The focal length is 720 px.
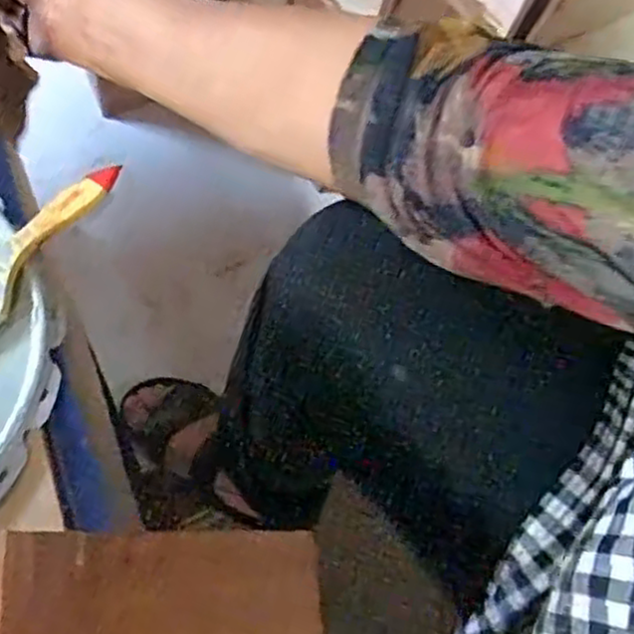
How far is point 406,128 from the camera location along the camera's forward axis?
1.103 feet

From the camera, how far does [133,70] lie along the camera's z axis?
39.3cm

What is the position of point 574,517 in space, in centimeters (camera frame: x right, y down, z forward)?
(12.4, 9.9, 40.6)

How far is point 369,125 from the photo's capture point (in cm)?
34.0

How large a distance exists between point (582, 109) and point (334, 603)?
36.4cm

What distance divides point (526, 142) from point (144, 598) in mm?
220

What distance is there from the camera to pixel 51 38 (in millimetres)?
401

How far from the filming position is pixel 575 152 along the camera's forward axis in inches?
11.16

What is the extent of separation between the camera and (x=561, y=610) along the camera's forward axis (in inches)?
11.89

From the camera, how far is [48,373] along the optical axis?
18.90 inches

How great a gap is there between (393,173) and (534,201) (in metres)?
0.064

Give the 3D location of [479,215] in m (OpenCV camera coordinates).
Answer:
(0.066, -0.045, 0.326)

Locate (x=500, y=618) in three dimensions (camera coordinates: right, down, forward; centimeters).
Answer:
(8.9, 15.5, 41.4)

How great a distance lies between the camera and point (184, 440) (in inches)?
27.52

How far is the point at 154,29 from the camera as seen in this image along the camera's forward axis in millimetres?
384
